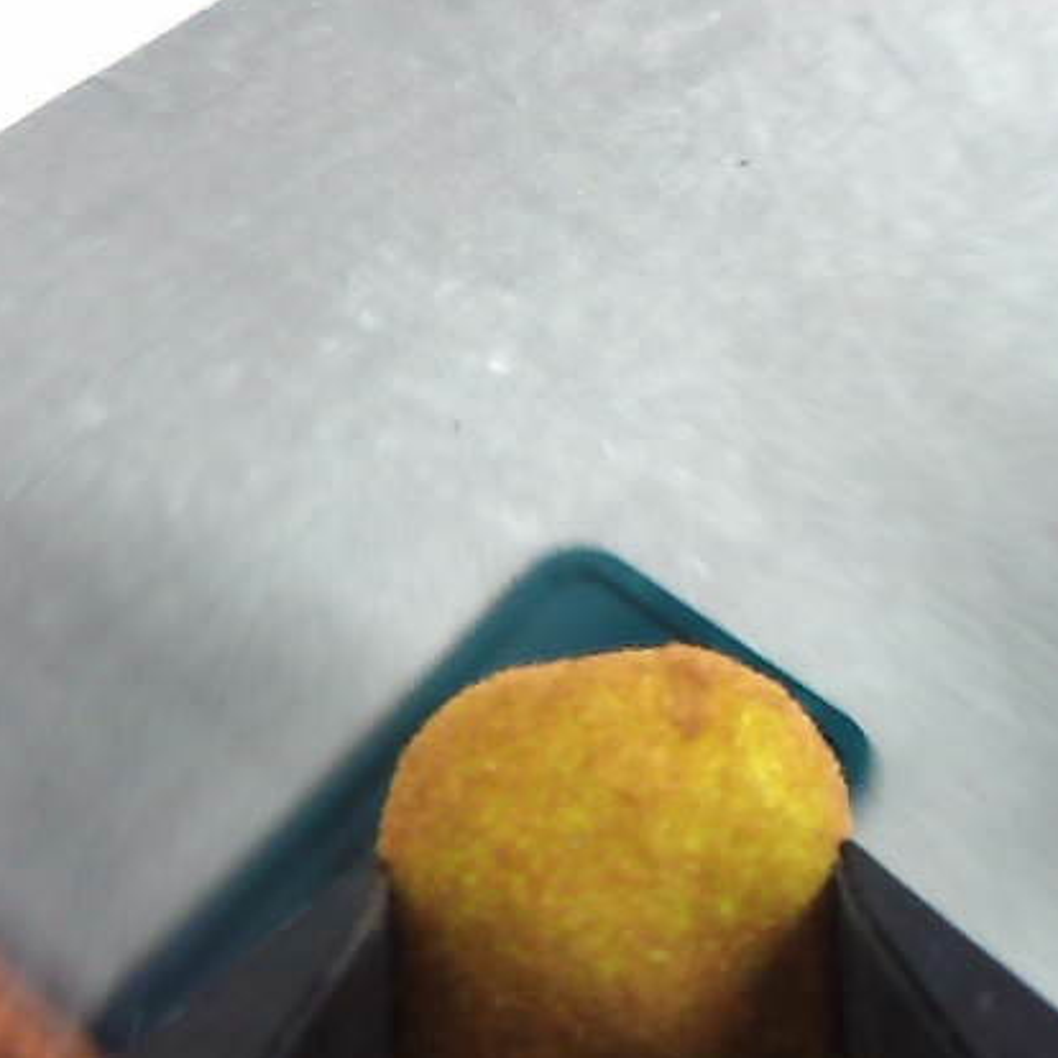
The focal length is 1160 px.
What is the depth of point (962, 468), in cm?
53.1
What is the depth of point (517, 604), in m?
0.477
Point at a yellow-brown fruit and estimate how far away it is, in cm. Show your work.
Position in the image: (617, 834)
Edge pixels: (405, 930), (816, 930)
Apparent size = 816 − 405 = 411 px
Real size ≈ 3.9 cm
Depth = focal length × real size ÷ apparent size = 1160 × 3.9 ÷ 411 = 11.0 cm
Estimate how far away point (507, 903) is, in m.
0.105
